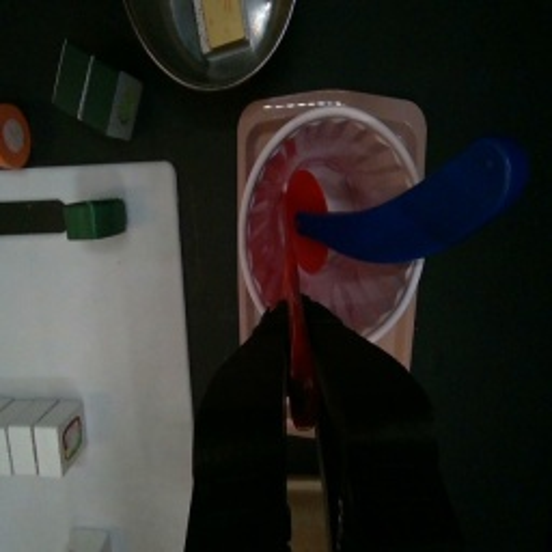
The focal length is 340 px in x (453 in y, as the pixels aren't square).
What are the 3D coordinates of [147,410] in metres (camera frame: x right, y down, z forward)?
(-0.129, 0.101, 0.334)

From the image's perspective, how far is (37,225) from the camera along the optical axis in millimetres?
312

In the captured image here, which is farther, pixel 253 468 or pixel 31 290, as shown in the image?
pixel 31 290

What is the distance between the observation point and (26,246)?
12.41 inches

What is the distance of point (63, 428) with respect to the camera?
307 mm

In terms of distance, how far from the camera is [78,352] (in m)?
0.328

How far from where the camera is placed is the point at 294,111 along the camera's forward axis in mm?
280

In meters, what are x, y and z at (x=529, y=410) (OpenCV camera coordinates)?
(0.241, 0.098, 0.320)

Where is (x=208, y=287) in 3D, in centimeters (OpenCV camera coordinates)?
(-6.5, 0.9, 31.4)

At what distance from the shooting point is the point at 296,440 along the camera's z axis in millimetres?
331

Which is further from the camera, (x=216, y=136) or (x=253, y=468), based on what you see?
(x=216, y=136)

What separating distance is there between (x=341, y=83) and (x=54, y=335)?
1.050 ft

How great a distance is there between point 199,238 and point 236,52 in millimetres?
121

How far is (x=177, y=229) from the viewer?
1.007 feet

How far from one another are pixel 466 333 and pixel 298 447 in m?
0.178

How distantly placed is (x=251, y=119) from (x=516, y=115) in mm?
223

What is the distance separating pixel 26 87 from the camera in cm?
29.4

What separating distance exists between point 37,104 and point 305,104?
23.5cm

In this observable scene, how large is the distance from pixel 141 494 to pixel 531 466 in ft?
1.286

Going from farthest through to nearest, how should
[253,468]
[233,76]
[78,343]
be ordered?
[78,343] → [233,76] → [253,468]

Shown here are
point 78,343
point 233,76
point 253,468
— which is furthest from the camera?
point 78,343

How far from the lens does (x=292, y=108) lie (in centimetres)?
28.0

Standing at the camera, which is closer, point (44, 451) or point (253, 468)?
point (253, 468)
